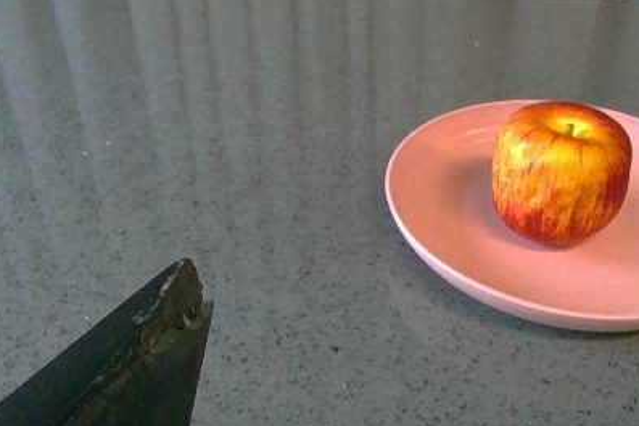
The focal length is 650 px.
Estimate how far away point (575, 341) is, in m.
0.28
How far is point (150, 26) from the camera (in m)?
0.64
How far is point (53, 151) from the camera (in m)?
0.42
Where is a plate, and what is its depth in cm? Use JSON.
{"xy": [435, 204], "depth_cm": 35.9}
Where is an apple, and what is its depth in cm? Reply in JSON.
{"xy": [562, 174], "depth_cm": 29.9}
